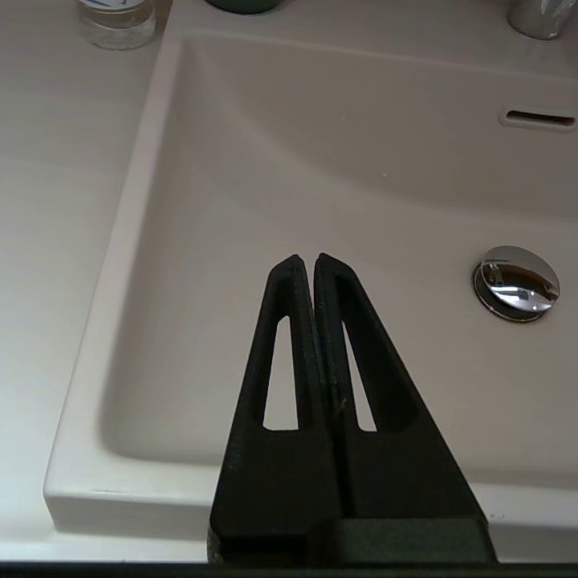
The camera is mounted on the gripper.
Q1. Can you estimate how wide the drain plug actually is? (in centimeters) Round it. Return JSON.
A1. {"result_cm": 6}

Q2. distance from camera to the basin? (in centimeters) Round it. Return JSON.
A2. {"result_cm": 44}

